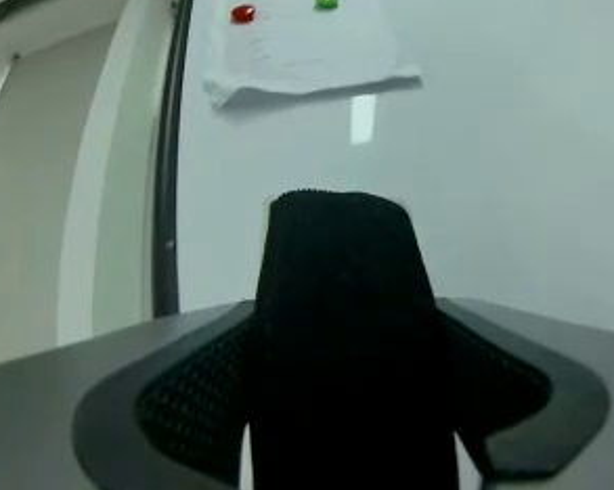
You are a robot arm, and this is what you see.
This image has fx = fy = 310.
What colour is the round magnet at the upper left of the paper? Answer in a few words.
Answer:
Red
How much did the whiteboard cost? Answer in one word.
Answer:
Unknown
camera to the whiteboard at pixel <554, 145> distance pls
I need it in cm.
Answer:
The image puts the whiteboard at pixel <554, 145> at a depth of 22.3 cm.
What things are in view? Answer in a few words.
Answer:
Whiteboard, paper, two magnets, black object, gripper, grey surface
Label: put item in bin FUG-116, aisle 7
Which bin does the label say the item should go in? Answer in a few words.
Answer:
Bin FUG-116
